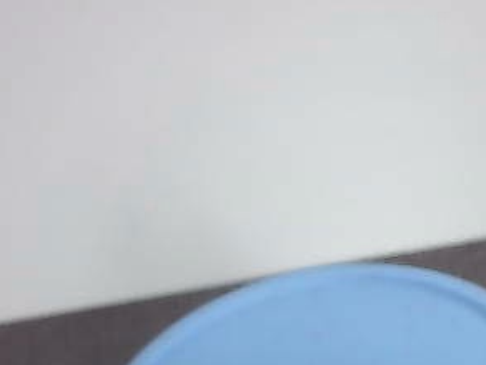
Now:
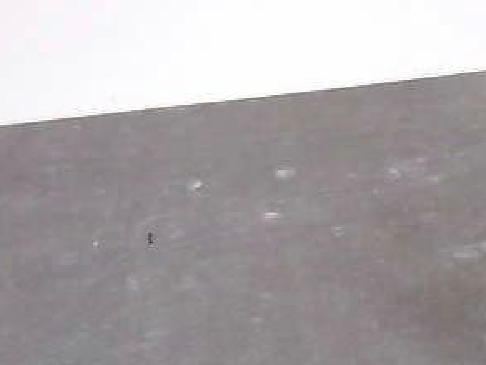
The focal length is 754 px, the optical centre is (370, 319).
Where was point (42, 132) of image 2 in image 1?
out of view
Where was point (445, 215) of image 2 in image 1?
out of view
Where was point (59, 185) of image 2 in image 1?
out of view
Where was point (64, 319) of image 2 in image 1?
out of view
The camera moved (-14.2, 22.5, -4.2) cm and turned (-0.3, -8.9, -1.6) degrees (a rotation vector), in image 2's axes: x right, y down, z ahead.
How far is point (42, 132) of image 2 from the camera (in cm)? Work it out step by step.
Same point in image 1: out of view, so can't triangulate
Estimated depth ≈ 68.2 cm
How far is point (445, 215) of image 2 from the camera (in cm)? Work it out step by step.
Same point in image 1: out of view, so can't triangulate
Estimated depth ≈ 48.6 cm
